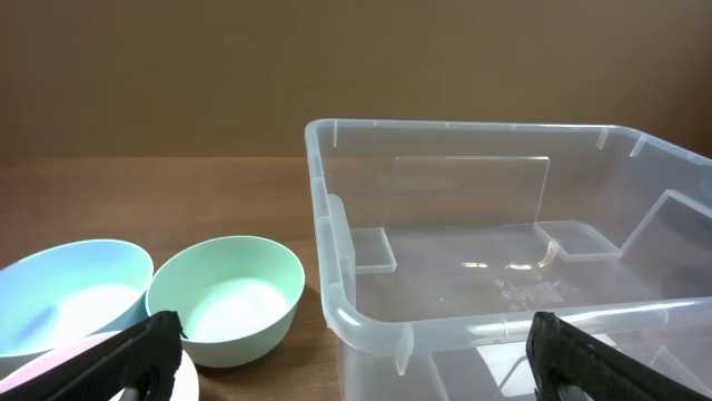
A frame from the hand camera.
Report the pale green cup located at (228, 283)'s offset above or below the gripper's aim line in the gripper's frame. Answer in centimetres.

The up/down offset of the pale green cup located at (228, 283) from the tool axis, in the end effector's frame, is 14.6 centimeters down.

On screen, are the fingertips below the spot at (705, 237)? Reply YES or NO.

YES.

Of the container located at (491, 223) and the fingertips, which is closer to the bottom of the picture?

The fingertips are closer to the bottom edge than the container located at (491, 223).

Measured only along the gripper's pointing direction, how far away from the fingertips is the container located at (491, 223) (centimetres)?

The fingertips would draw even with the container located at (491, 223) after a forward move of 31.5 centimeters.

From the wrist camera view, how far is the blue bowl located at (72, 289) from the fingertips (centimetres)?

The gap between the jaw tips and the blue bowl located at (72, 289) is about 33.4 centimeters.

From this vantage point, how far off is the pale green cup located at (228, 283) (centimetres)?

The pale green cup located at (228, 283) sits 34.0 centimeters from the camera.

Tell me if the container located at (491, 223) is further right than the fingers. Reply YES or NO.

YES

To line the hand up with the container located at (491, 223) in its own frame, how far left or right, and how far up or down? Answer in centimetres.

Aligning the claw with the container located at (491, 223) in the gripper's frame takes 16.4 centimeters to the right and 14.6 centimeters down.

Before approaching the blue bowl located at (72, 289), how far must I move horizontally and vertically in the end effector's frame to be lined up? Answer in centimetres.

To center the blue bowl located at (72, 289) on the tool axis, the gripper moves 25.0 centimeters to the left and 13.5 centimeters down.

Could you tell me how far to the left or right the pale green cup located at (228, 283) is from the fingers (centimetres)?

I need to move sideways to line up with the pale green cup located at (228, 283), and the move is 12.1 centimeters to the left.

